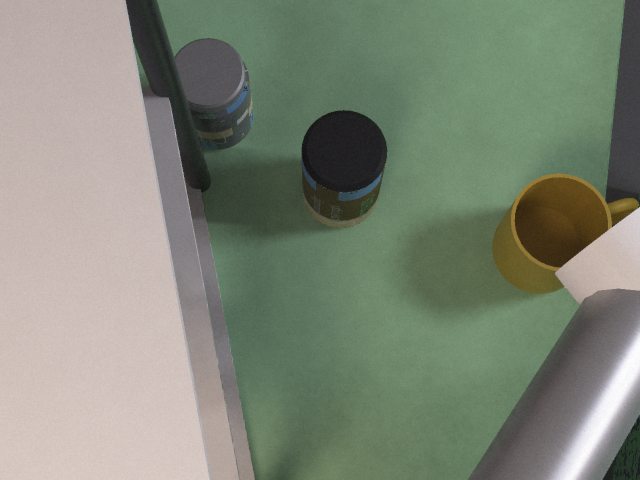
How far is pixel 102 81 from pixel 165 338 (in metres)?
0.124

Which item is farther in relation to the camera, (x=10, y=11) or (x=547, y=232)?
(x=547, y=232)

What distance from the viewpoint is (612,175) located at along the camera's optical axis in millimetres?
1794

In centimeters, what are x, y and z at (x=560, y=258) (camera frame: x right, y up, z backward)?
(20.6, -1.6, -97.0)

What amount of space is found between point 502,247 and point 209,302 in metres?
0.248

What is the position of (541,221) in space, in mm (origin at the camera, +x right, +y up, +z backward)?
(191, 16, -977)

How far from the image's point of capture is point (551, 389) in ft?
1.688

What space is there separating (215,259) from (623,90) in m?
1.065

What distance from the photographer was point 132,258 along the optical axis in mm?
504

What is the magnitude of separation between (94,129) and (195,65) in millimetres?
391

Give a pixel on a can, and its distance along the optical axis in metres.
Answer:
(342, 168), 0.864 metres

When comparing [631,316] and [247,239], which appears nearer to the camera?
[631,316]

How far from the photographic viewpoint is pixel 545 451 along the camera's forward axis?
493 mm

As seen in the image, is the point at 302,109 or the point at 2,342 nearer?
the point at 2,342

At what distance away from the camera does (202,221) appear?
0.966m

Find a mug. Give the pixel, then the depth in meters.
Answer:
[552, 229], 0.976 meters

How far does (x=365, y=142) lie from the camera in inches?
34.20

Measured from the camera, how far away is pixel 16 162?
0.514 meters

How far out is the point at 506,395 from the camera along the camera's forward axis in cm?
94.6
